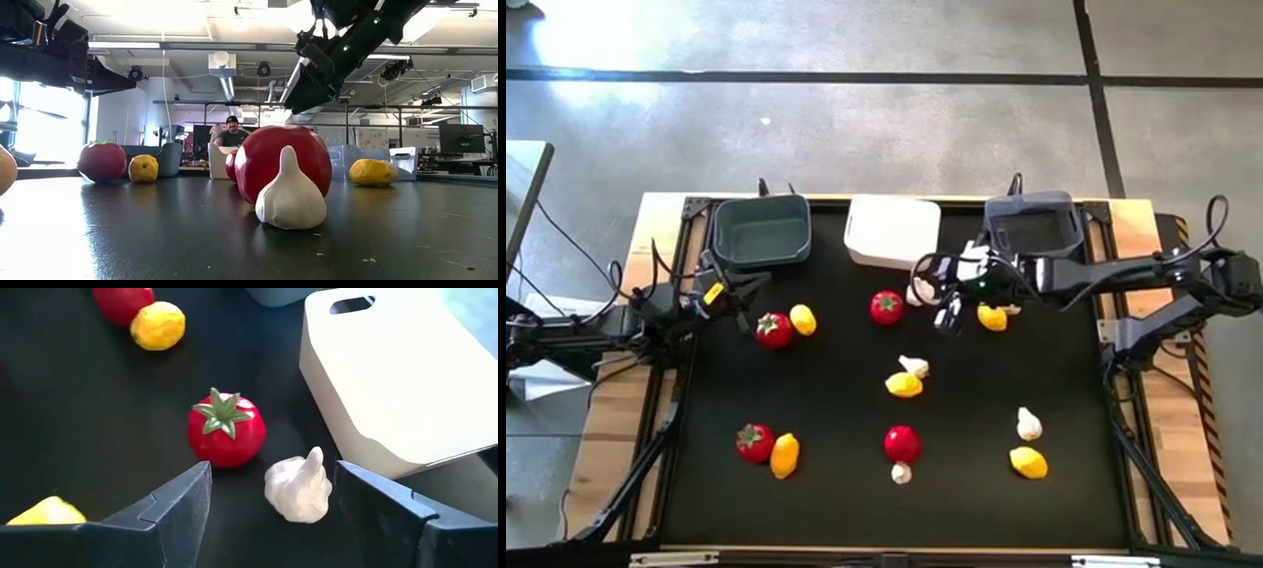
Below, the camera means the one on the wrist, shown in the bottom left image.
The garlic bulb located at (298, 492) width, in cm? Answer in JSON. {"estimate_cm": 5.2}
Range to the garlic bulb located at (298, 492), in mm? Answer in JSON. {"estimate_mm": 198}
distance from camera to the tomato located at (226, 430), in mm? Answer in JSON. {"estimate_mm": 203}
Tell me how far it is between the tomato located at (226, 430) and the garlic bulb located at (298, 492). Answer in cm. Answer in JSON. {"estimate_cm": 7.5}
